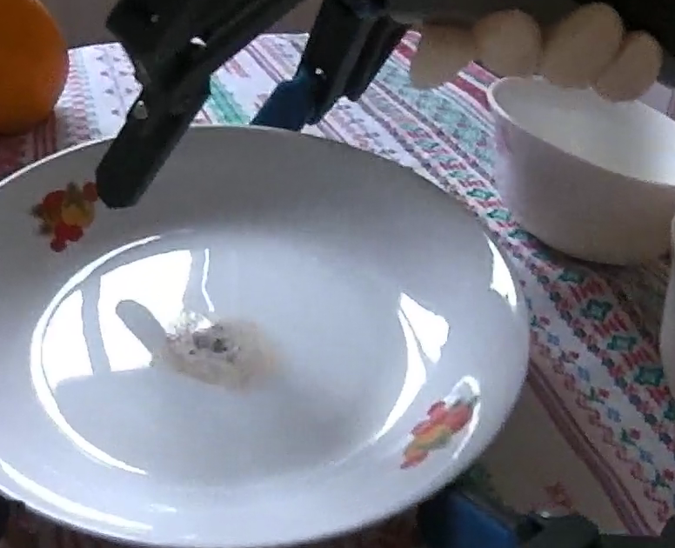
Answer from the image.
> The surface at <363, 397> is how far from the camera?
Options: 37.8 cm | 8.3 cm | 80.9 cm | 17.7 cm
17.7 cm
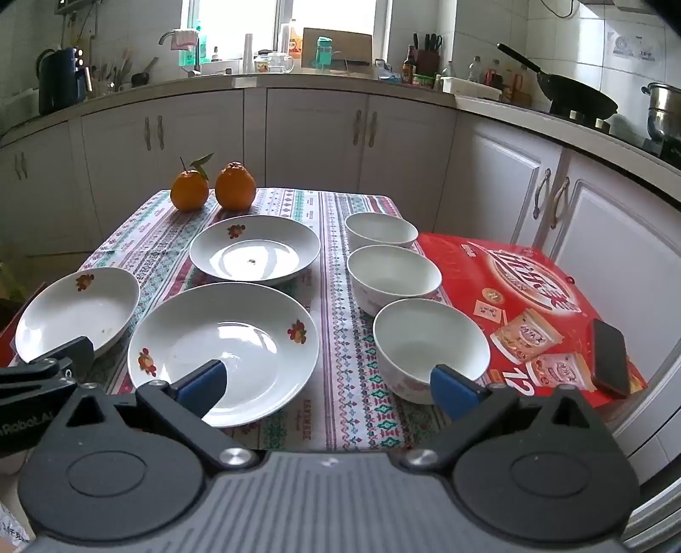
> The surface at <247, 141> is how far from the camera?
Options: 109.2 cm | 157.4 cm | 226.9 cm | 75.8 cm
109.2 cm
